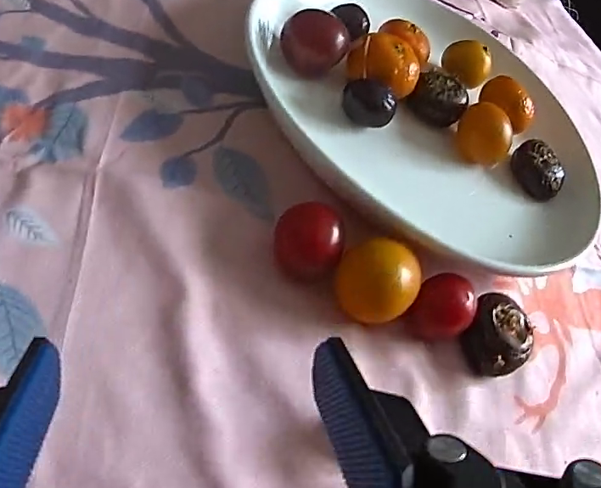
Of pixel (422, 304) and pixel (152, 3), the one with the larger depth is pixel (152, 3).
In this image, the depth of pixel (13, 122) is roughly two hundred sixteen millimetres.
From where the picture was taken, pixel (242, 198) is about two hundred forty millimetres away.
Of pixel (100, 473) and pixel (576, 322), the camera is closer to pixel (100, 473).
Seen from the camera, pixel (476, 90) lies at a depth of three hundred sixty-four millimetres.
